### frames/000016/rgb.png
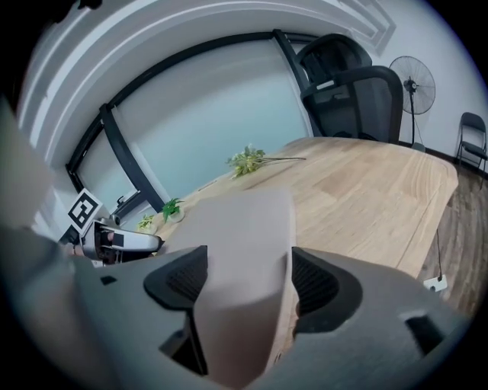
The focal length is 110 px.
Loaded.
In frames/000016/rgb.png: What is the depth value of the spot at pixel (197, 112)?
~76.6 centimetres.
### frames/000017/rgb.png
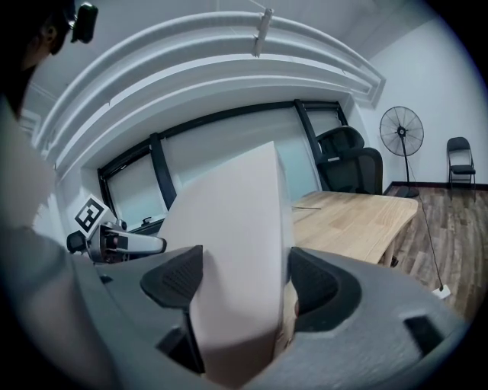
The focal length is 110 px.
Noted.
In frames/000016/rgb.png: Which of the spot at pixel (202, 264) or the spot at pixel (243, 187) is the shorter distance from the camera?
The spot at pixel (202, 264).
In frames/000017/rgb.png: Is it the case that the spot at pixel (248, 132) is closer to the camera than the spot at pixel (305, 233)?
No.
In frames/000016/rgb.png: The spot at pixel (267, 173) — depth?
~42.3 centimetres.
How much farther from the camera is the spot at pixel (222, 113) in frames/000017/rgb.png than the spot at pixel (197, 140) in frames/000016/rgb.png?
20.5 centimetres.
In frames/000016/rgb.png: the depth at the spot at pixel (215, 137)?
~87.3 centimetres.
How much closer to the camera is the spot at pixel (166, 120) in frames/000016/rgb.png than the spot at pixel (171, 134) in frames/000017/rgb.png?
26.8 centimetres.
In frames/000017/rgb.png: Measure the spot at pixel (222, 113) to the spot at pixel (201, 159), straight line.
~54.5 centimetres.
